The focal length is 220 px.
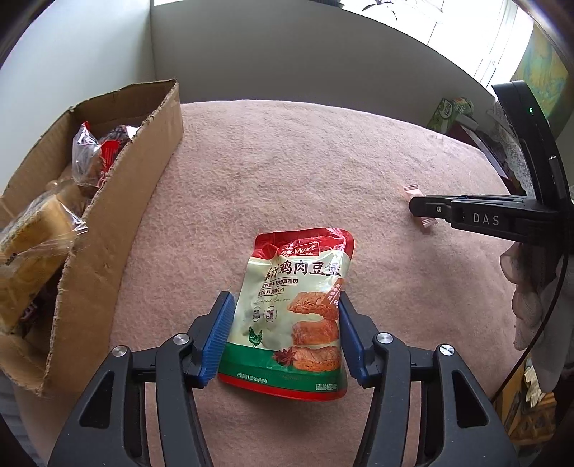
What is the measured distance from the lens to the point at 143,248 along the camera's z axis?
132 mm

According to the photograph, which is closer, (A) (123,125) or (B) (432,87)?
(A) (123,125)

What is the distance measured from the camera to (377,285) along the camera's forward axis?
0.472 ft

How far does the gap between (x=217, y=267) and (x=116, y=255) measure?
0.07 m

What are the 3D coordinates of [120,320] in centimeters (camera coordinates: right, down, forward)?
(-10.3, 5.2, 10.5)

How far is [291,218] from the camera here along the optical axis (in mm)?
164

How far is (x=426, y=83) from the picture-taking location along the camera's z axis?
575mm

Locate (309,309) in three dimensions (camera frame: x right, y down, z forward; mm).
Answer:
(13, 34, 102)

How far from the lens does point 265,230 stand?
0.507 ft

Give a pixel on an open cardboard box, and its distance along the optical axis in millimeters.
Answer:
[118, 194], 100 millimeters

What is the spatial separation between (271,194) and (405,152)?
0.20m

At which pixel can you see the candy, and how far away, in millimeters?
(413,191), 197 millimeters

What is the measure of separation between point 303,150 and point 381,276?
14.0cm

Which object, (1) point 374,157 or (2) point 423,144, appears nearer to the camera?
(1) point 374,157

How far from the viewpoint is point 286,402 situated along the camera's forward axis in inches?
3.85

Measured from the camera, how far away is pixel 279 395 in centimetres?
8.3

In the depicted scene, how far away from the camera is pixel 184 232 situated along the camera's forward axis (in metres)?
0.14

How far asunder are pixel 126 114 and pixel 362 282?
0.933ft
